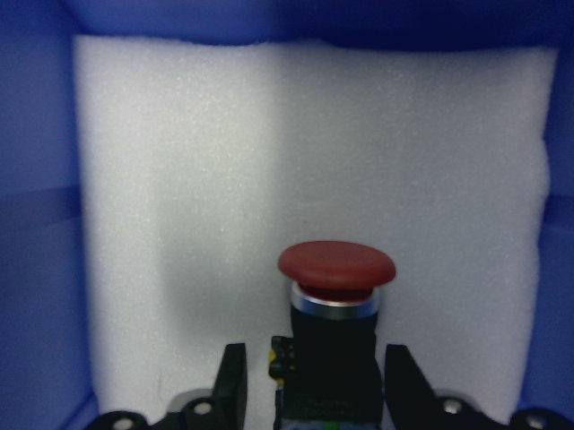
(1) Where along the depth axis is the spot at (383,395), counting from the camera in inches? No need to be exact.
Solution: Around 5 inches.
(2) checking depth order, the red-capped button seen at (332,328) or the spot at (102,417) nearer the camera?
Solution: The spot at (102,417).
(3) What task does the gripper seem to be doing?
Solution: Picking or placing a push button
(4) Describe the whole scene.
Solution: A blue-walled container with a white foam-like lining is seen from above. Near the bottom of the view, a black device with a red mushroom-shaped top and a silver collar sits between two dark gripper fingers.
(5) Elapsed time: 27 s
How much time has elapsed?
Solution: 27 seconds
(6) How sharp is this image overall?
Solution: It is slightly soft and grainy rather than crisp.
